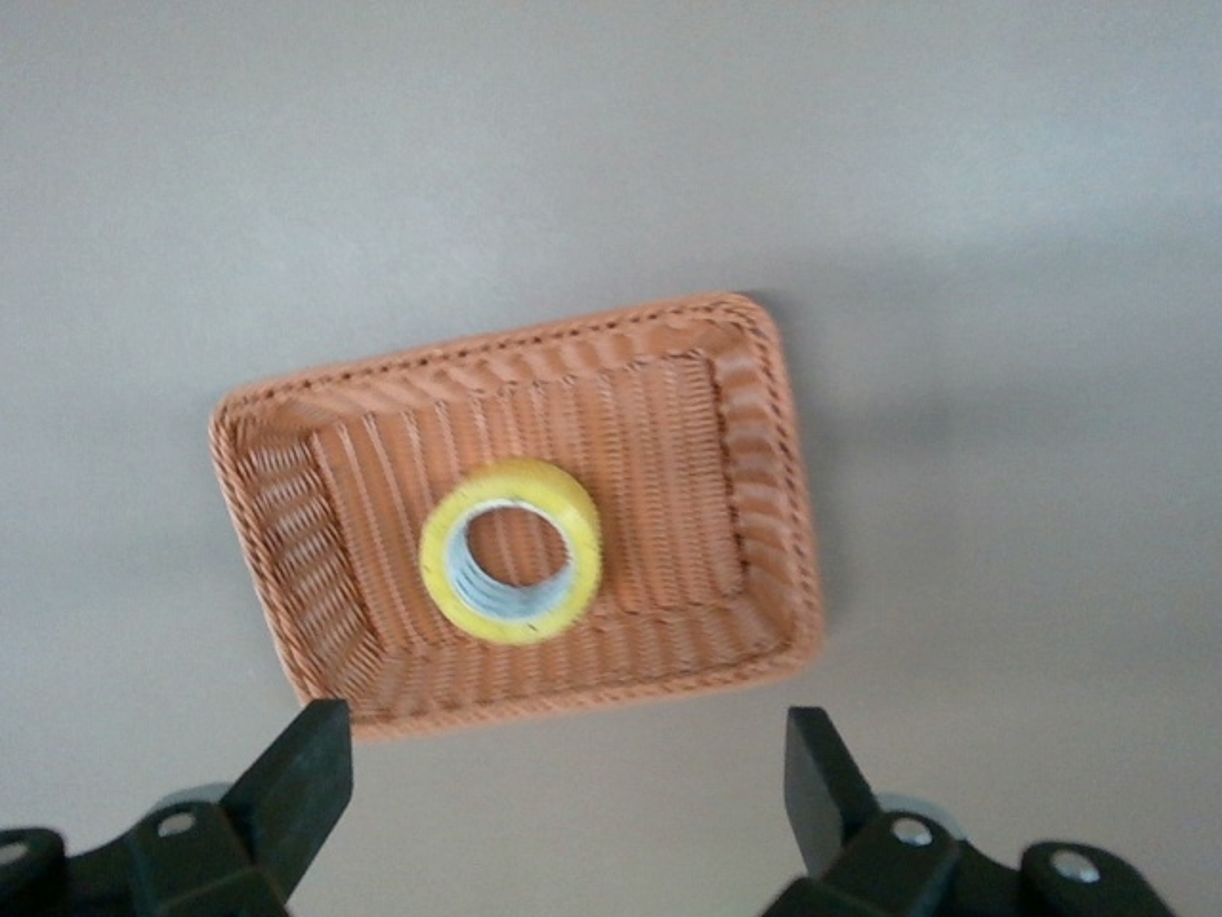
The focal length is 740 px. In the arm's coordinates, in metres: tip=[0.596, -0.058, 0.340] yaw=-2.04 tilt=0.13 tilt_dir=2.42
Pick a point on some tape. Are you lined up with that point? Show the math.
Tape: at (438, 554)
Going straight down, the gripper lands at: (617, 452)
Error right in the picture ≈ -0.112 m
Error up in the picture ≈ -0.054 m
Picture right, in the arm's axes = (cos(yaw), sin(yaw)) = (cos(-2.04), sin(-2.04)) = (-0.452, -0.892)
Picture up, in the arm's axes = (-sin(yaw), cos(yaw)) = (0.892, -0.452)
Move = error right · picture right + error up · picture up = -0.112 · (-0.452, -0.892) + (-0.054) · (0.892, -0.452) = (0.002, 0.124) m
Target = tip + move = (0.596, -0.058) + (0.002, 0.124) = (0.598, 0.066) m
Length of the move = √(0.002² + 0.124²) = 0.124 m
Lined up (within 0.02 m)? 0.124 ≥ 0.02, so no
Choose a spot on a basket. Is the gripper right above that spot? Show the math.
Basket: at (764, 478)
Going straight down, the gripper lands at: (617, 452)
Error right in the picture ≈ 0.093 m
Error up in the picture ≈ -0.010 m
Picture right, in the arm's axes = (cos(yaw), sin(yaw)) = (cos(-2.04), sin(-2.04)) = (-0.452, -0.892)
Picture up, in the arm's axes = (-sin(yaw), cos(yaw)) = (0.892, -0.452)
Move = error right · picture right + error up · picture up = 0.093 · (-0.452, -0.892) + (-0.010) · (0.892, -0.452) = (-0.051, -0.078) m
Target = tip + move = (0.596, -0.058) + (-0.051, -0.078) = (0.545, -0.136) m
Length of the move = √((-0.051)² + (-0.078)²) = 0.093 m
Lined up (within 0.02 m)? 0.093 ≥ 0.02, so no
